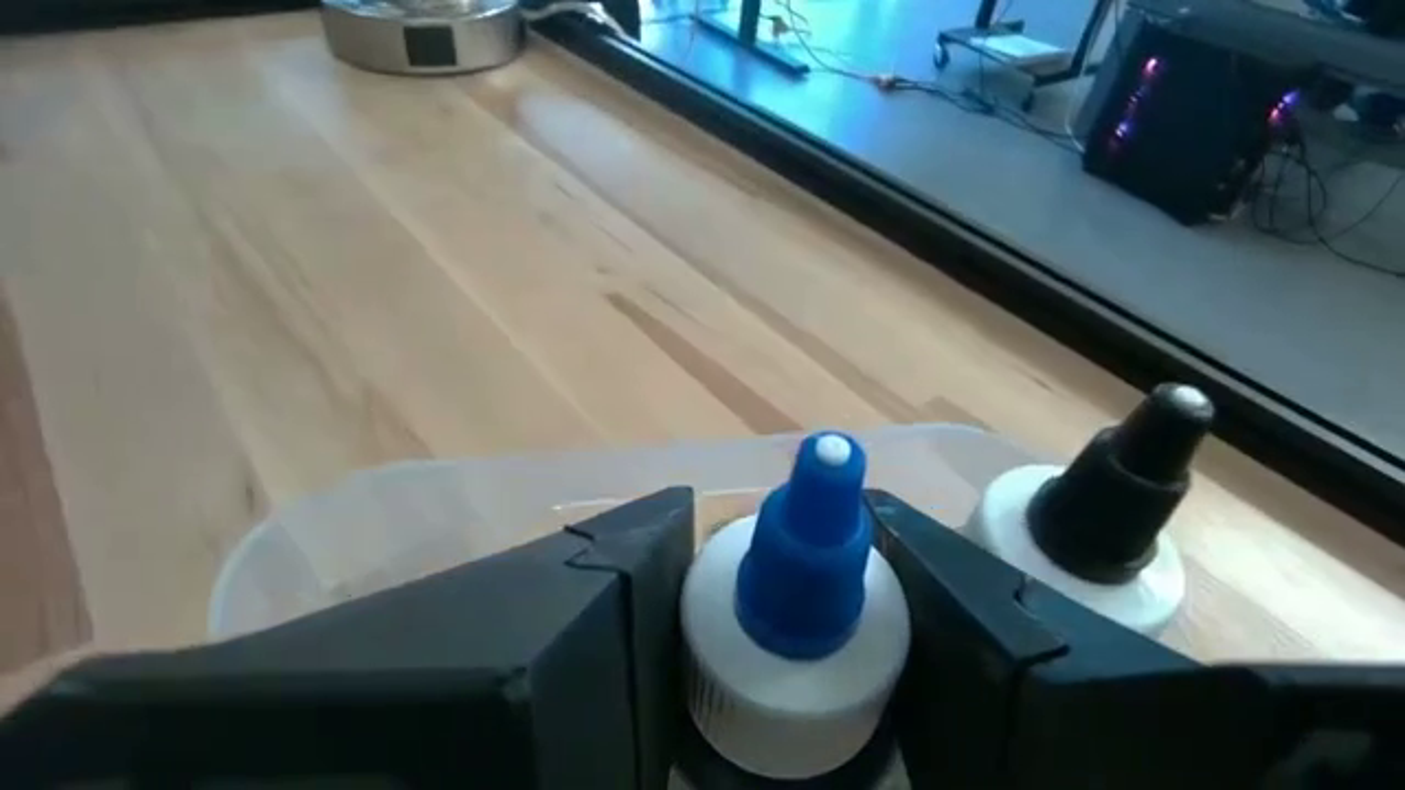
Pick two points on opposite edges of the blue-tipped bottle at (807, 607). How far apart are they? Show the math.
Real span ≈ 2.6 cm
Edges: (681, 620), (904, 598)
Span in the image = sqrt((904 - 681)^2 + (620 - 598)^2) = 224 px
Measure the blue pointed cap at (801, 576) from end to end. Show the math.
Real span ≈ 2.3 cm
Edges: (792, 657), (818, 433)
Span in the image = sqrt((818 - 792)^2 + (657 - 433)^2) = 226 px
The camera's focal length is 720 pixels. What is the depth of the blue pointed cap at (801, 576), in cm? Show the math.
Distance from the camera = focal length * real span / span in the image = 720 * 2.3 / 226 = 7.3 cm
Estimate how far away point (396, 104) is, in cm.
39.8
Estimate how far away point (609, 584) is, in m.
0.06
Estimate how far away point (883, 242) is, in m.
0.34
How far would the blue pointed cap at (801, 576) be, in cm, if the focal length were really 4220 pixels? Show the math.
Distance from the camera = focal length * real span / span in the image = 4220 * 2.3 / 226 = 42.9 cm
